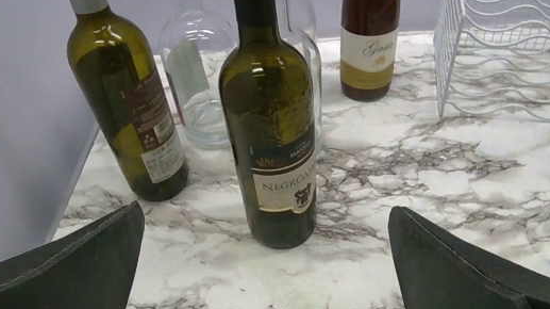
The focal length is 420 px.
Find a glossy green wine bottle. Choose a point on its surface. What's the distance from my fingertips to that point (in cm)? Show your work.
Where the fingertips would meet: at (265, 215), depth ≈ 14.9 cm
Glossy green wine bottle: at (112, 62), depth ≈ 36.9 cm
Ahead = object depth - fingertip depth = 36.9 - 14.9 = 22.0 cm
Right of the fingertips ≈ -14.6 cm
Down from the fingertips ≈ -10.8 cm
Total distance = √(ahead² + right² + down²) = √(22.0² + (-14.6)² + (-10.8)²) = 28.5 cm
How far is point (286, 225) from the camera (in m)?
0.40
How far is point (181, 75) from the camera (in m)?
0.48
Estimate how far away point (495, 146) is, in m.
0.52
